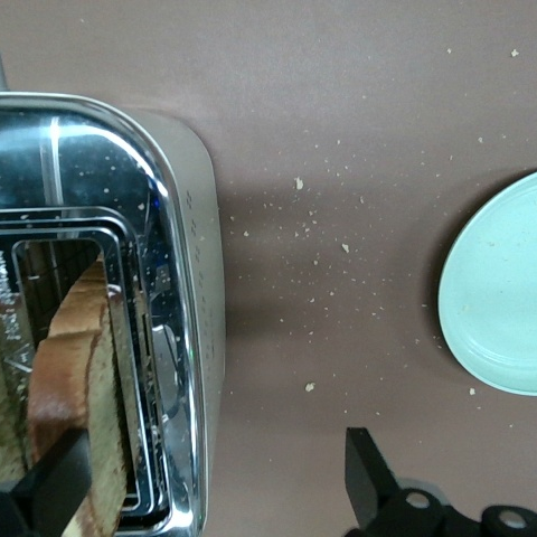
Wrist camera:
Is the bread slice at x=72, y=388 found on the right side of the jaws from the camera's view? Answer: no
Which way must you shift to be aligned with the plate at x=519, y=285: left or right? Answer: right
distance left right from fingers to the toaster, in centimetres? Answer: left: 7.8 cm
